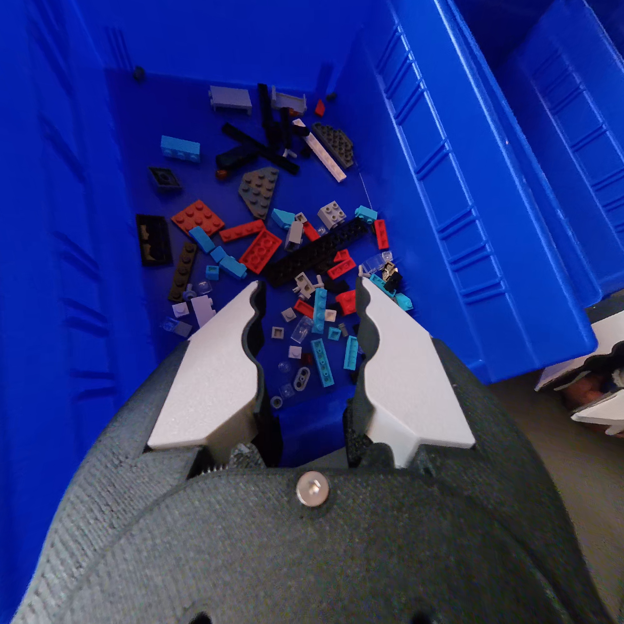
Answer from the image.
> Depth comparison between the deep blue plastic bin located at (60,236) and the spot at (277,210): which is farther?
spot at (277,210)
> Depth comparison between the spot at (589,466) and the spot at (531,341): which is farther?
spot at (589,466)
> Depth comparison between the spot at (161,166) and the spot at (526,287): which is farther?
spot at (161,166)
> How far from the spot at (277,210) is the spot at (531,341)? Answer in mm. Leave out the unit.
176
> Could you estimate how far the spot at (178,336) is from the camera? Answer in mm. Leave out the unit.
158
